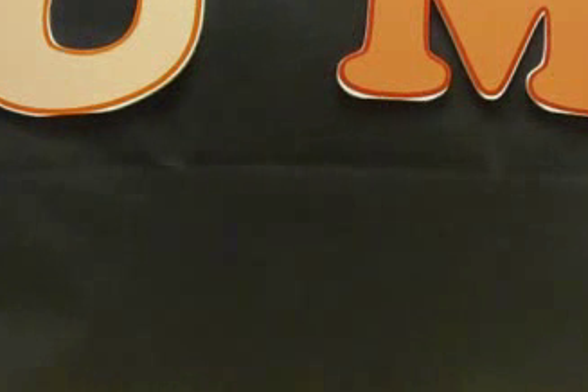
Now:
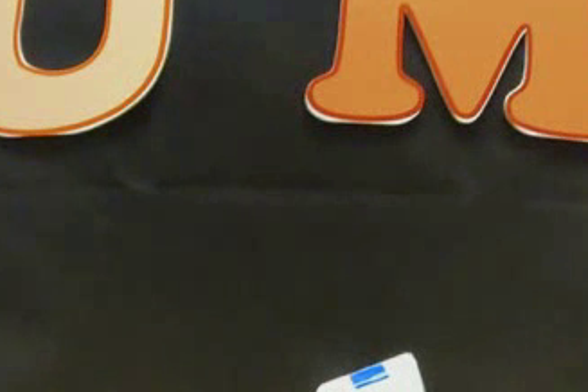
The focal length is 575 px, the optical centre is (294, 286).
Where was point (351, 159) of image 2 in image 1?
[381, 135]
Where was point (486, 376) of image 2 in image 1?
[517, 351]
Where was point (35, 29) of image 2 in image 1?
[64, 11]
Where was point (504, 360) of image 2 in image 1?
[533, 335]
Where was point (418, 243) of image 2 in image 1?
[448, 219]
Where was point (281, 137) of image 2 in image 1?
[313, 114]
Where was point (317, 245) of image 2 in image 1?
[351, 221]
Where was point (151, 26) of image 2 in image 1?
[184, 6]
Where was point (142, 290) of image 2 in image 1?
[177, 269]
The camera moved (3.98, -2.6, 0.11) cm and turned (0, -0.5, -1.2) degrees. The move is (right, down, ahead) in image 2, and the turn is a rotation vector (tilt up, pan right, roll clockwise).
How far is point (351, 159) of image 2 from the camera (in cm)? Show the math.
Same point in image 1: (381, 135)
Lens distortion: too large to triangulate
Depth ≈ 54.3 cm
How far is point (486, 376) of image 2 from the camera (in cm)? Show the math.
Same point in image 1: (517, 351)
Lens distortion: too large to triangulate
Depth ≈ 59.9 cm
